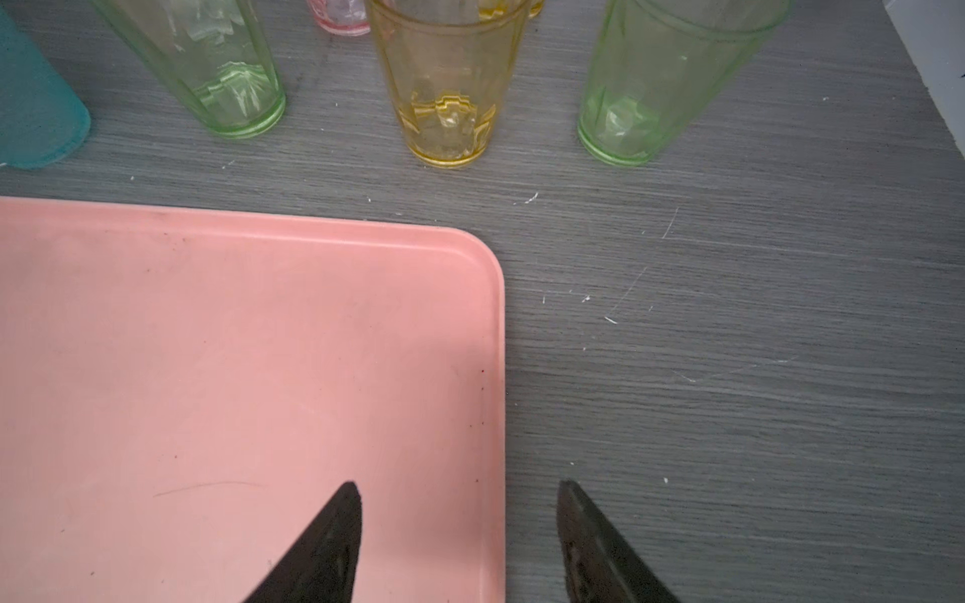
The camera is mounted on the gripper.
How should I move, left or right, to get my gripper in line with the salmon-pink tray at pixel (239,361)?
Left.
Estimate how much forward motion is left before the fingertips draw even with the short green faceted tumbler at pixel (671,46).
12.9 cm.
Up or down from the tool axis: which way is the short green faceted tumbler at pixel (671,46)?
Up.
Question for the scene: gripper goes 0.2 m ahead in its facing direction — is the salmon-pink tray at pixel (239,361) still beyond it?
Nope.
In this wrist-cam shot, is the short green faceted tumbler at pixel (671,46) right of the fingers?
Yep.
